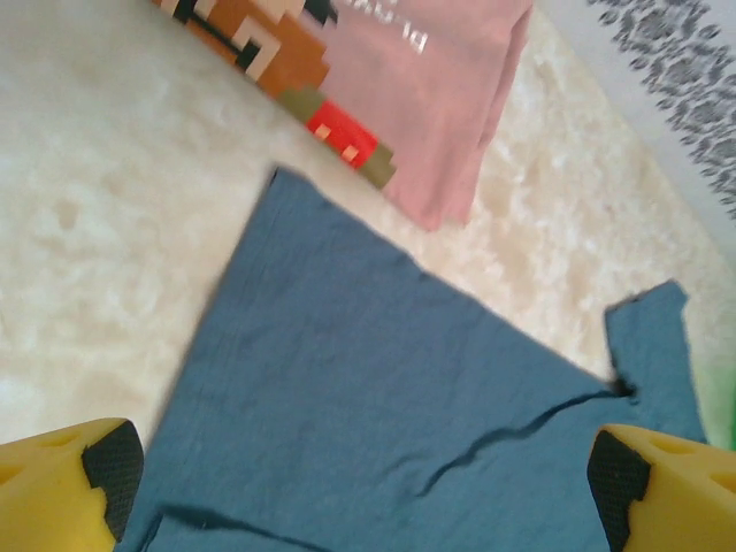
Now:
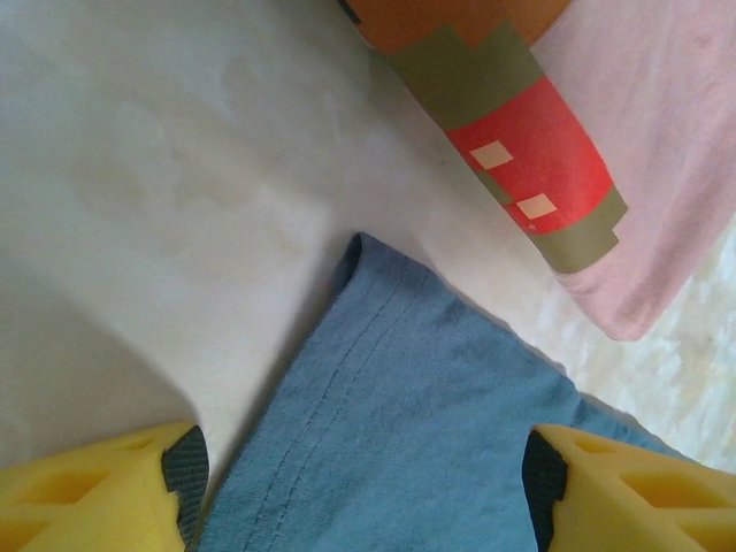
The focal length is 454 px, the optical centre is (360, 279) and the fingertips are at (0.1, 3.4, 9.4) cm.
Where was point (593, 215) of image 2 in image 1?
[375, 154]
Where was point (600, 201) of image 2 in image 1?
[376, 147]
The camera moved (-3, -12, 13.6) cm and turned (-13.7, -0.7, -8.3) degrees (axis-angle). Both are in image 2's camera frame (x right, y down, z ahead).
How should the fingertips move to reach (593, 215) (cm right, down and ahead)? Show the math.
In image 1: (375, 154)
Lens distortion: small
Without the rotation = (375, 154) rotated by (13.7, 0.7, 8.3) degrees = (411, 31)
Parallax in y = 31 - 215 = -184 px
Pixels from centre = 31 - 279 = -248 px
Depth = (focal length * move down - pixels from centre * move ahead) / parallax = (454 * (-12) - (-248) * 13.6) / (-184) = (-5448 - (-3372.8)) / (-184) = -2075.2 / (-184) = 11.3 cm
Right of the camera = (x - centre x) * depth / focal length = (593 - 360) * 11.3 / 454 = 5.8 cm
Down from the camera = (y - centre y) * depth / focal length = (215 - 279) * 11.3 / 454 = -1.6 cm
Offset = (right, down, depth) - fingertips = (5.8, -1.6, 11.3) - (0.1, 3.4, 9.4) = (5.7, -5.0, 1.9) cm
Would closing now pinch that exact spot? no
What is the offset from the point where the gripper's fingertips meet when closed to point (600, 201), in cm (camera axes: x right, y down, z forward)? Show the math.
In image 1: (376, 147)
Lens distortion: small
Without the rotation = (376, 147) rotated by (13.7, 0.7, 8.3) degrees = (413, 23)
Parallax in x = 413 - 600 = -187 px
Pixels from centre = 413 - 360 = 53 px
Depth = (focal length * move right - pixels from centre * move ahead) / parallax = (454 * (-3) - 53 * 13.6) / (-187) = (-1362 - 720.8) / (-187) = -2082.8 / (-187) = 11.1 cm
Right of the camera = (x - centre x) * depth / focal length = (600 - 360) * 11.1 / 454 = 5.9 cm
Down from the camera = (y - centre y) * depth / focal length = (201 - 279) * 11.1 / 454 = -1.9 cm
Offset = (right, down, depth) - fingertips = (5.9, -1.9, 11.1) - (0.1, 3.4, 9.4) = (5.8, -5.3, 1.7) cm
Would closing now pinch that exact spot? no
